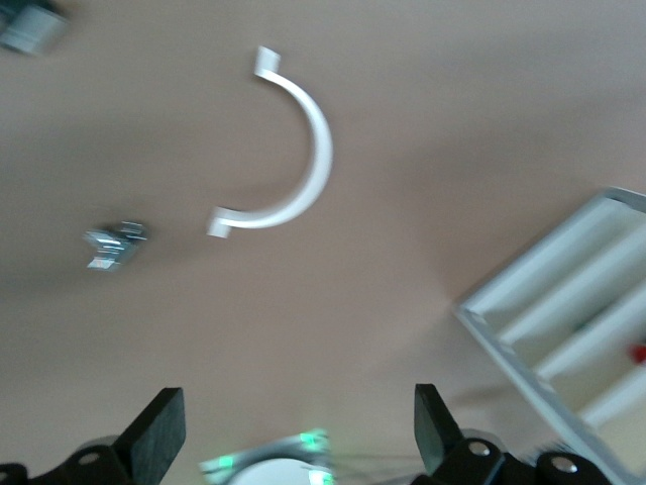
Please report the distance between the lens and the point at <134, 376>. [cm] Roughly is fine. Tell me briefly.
In camera coordinates, the point at <134, 376> has a depth of 50cm.
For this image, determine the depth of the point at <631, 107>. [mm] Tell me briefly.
Along the camera's viewing axis, the point at <631, 107> is 499mm out.
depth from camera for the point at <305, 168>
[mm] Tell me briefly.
In camera coordinates, the point at <305, 168> has a depth of 431mm.
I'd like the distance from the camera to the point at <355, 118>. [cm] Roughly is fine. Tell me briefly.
The depth of the point at <355, 118> is 42cm.
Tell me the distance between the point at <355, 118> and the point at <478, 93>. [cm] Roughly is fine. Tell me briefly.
The direct distance between the point at <355, 118> and the point at <478, 93> works out to 15cm.
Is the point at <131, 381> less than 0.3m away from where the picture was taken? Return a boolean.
false
